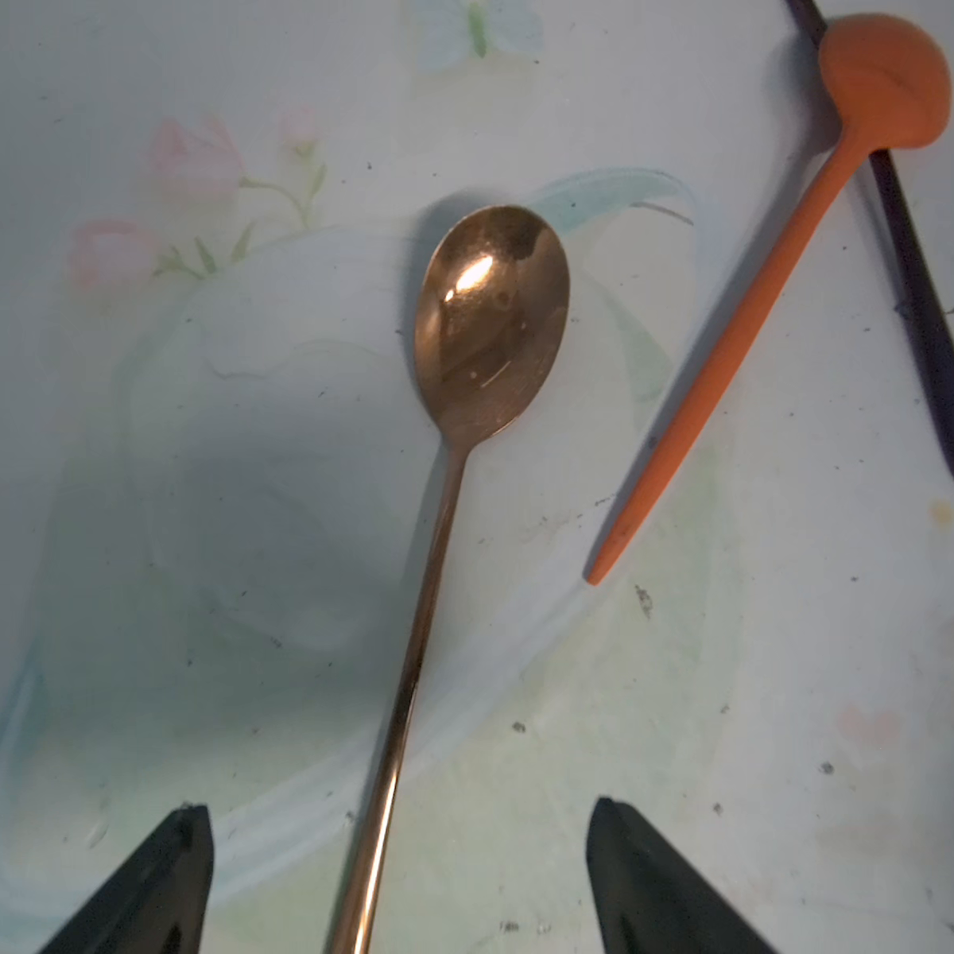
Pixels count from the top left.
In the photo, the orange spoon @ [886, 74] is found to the right of the gripper.
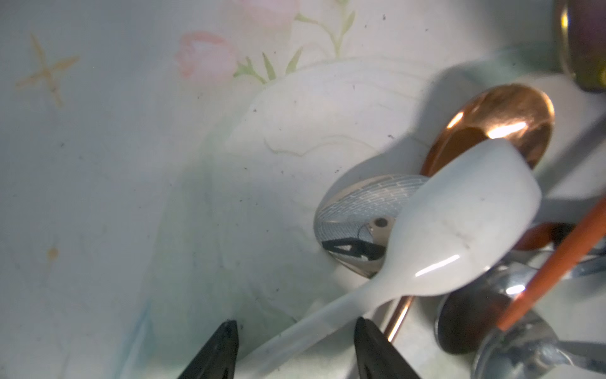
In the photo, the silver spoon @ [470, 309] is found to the right of the gripper.
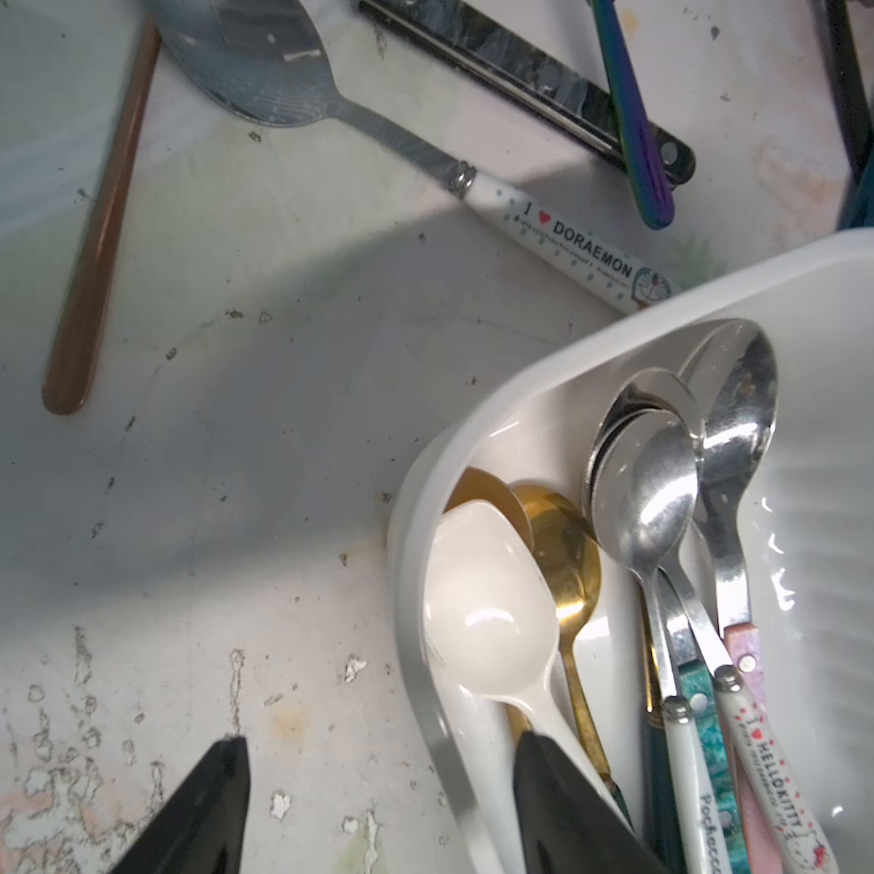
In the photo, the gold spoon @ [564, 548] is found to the right of the gripper.
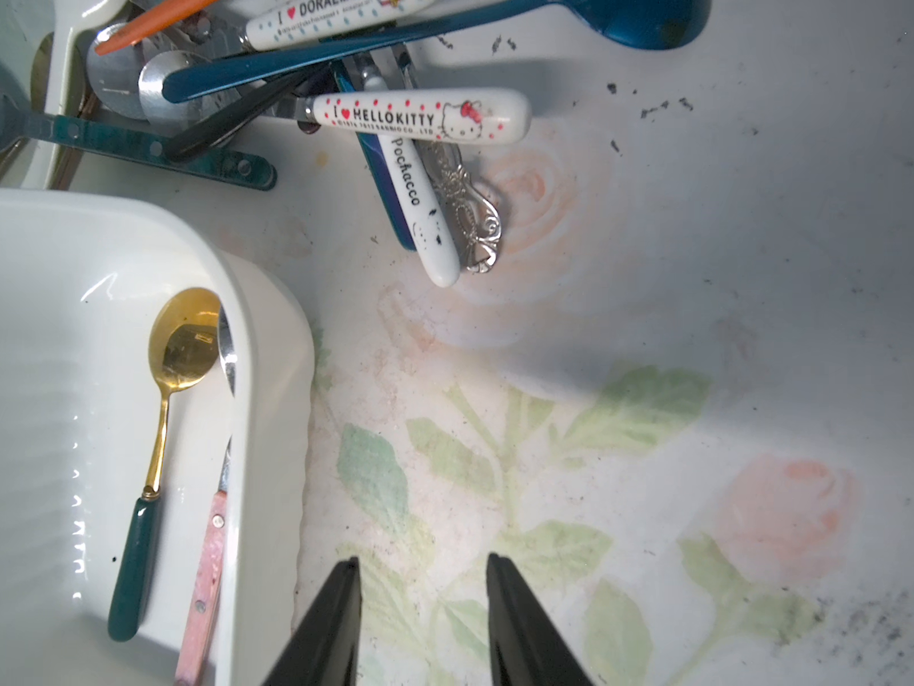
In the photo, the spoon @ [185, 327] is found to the left of the gripper.
